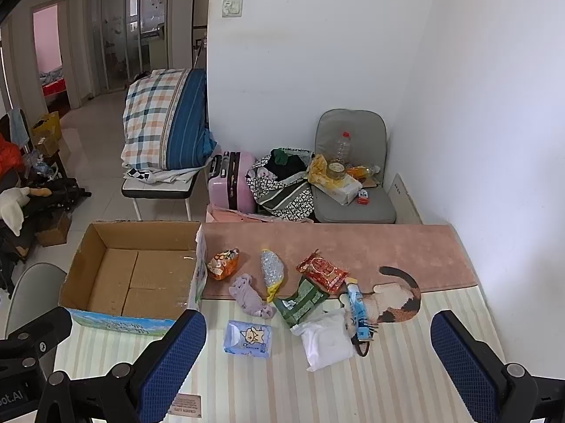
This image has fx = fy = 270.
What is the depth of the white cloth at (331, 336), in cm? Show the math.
Actual size ≈ 9.6 cm
Edge pixels: (303, 347), (347, 330)
Apparent size = sqrt((347 - 303)^2 + (347 - 330)^2) = 47 px
Distance = focal length * actual size / apparent size = 270 * 9.6 / 47 = 55.1 cm
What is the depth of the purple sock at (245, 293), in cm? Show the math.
Actual size ≈ 11.2 cm
Edge pixels: (235, 279), (266, 319)
Apparent size = sqrt((266 - 235)^2 + (319 - 279)^2) = 51 px
Distance = focal length * actual size / apparent size = 270 * 11.2 / 51 = 59.3 cm
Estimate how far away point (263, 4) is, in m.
0.82
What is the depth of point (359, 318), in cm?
58.8
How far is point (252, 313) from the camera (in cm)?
57.6
